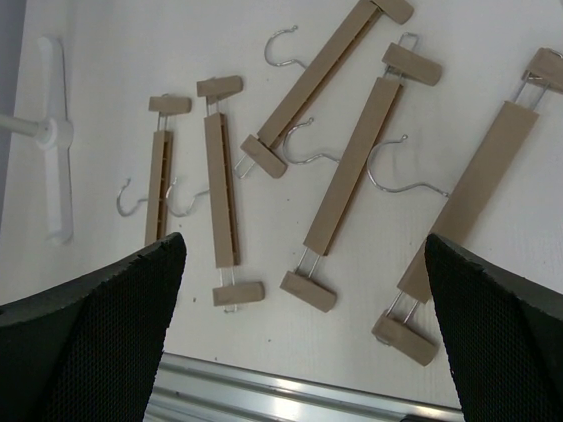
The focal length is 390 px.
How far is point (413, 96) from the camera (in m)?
0.384
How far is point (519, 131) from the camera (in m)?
0.323
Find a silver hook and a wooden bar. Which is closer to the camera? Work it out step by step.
Silver hook: pixel (285, 31), depth: about 46.6 cm
Wooden bar: pixel (387, 91), depth: about 38.2 cm
Depths: 38.2 < 46.6
Closer: wooden bar
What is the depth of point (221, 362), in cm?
45.0
